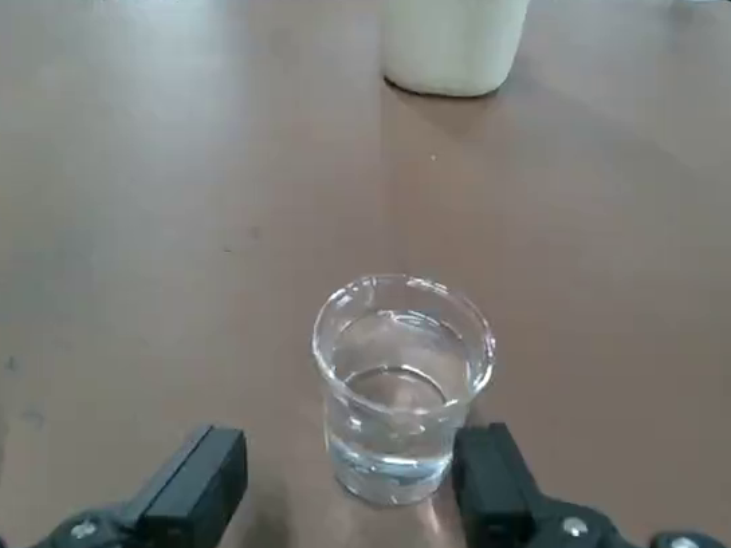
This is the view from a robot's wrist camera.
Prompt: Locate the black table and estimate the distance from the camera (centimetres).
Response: not visible

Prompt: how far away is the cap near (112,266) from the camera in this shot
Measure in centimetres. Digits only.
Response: not in this picture

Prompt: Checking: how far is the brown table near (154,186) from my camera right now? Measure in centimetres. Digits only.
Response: 34.5

